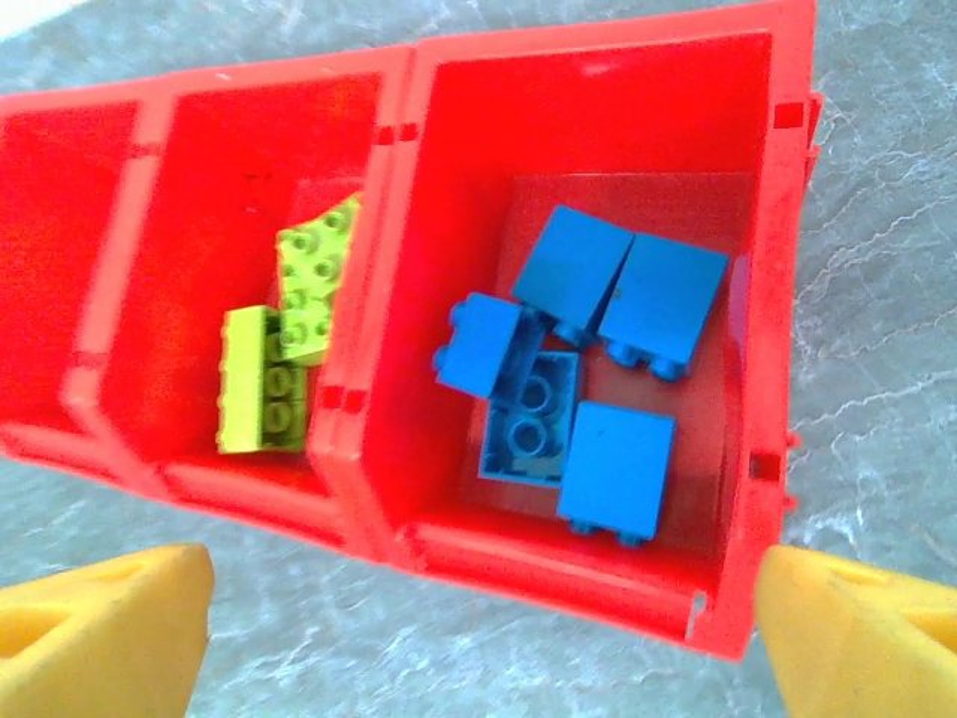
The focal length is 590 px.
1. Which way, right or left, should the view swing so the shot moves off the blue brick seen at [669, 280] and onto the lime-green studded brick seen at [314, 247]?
Left
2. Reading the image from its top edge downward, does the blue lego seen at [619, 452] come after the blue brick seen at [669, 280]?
Yes
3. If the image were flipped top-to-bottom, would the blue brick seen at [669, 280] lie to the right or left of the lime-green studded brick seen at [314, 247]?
Right
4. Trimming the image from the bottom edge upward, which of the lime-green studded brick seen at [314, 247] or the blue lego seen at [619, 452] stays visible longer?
The lime-green studded brick
